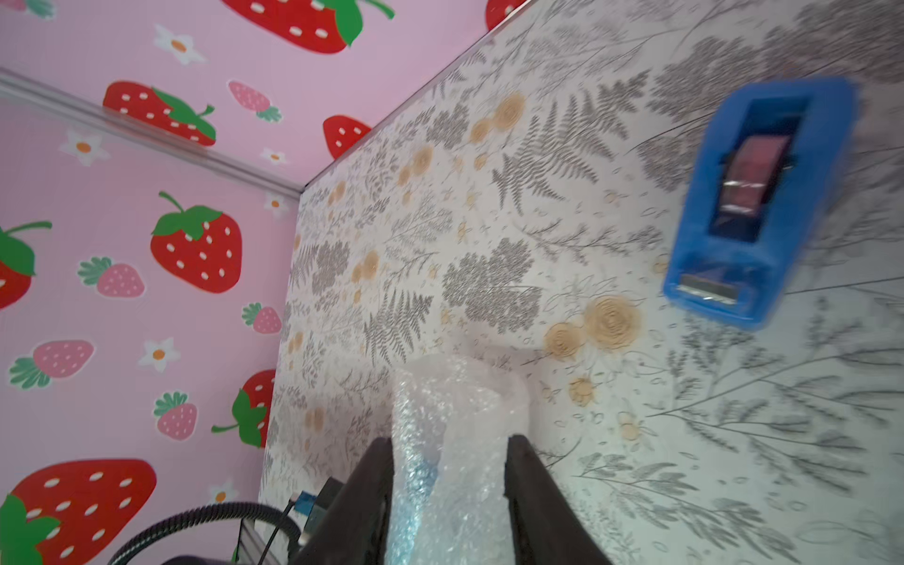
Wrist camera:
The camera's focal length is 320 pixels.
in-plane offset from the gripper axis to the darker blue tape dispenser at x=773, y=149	15.5 cm to the right, 7.1 cm up
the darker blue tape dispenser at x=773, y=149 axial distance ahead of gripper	10.0 cm
